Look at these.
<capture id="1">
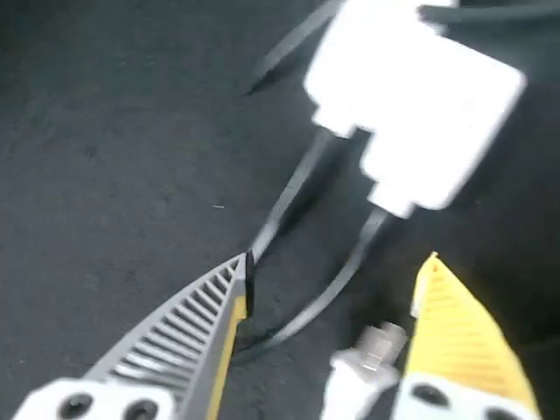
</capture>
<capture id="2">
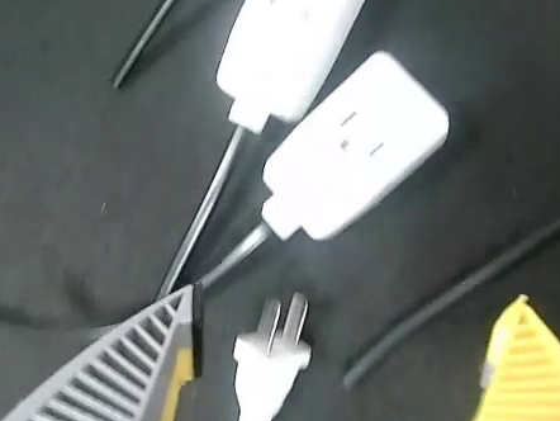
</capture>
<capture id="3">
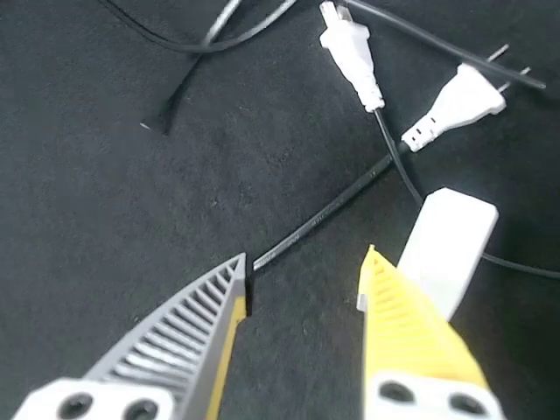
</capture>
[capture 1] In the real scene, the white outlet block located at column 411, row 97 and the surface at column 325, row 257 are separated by 6.2 centimeters, point to point.
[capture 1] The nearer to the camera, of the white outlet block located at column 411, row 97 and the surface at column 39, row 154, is the white outlet block located at column 411, row 97.
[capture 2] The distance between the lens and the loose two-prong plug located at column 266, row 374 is 17.4 centimeters.
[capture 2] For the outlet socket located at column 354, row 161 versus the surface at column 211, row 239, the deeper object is the surface at column 211, row 239.
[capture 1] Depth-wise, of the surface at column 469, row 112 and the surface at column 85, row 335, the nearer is the surface at column 469, row 112.
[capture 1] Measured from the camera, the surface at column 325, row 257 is 14.6 centimeters away.
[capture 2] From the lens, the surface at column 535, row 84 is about 17.3 centimeters away.
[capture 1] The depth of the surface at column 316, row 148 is 14.7 centimeters.
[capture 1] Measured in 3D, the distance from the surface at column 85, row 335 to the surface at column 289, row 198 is 10.5 centimeters.
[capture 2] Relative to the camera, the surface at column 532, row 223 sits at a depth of 17.2 centimeters.
